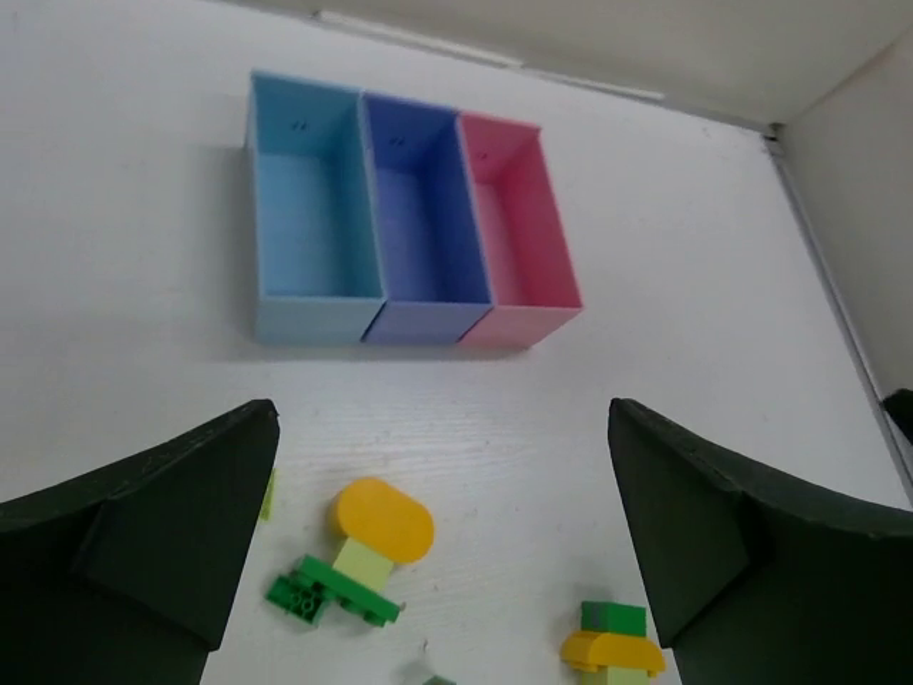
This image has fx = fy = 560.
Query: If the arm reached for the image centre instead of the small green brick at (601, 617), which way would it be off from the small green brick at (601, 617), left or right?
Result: Left.
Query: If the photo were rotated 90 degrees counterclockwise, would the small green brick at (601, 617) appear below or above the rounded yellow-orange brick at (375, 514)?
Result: Above.
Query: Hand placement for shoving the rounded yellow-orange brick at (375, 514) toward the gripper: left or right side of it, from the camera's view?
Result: Left.
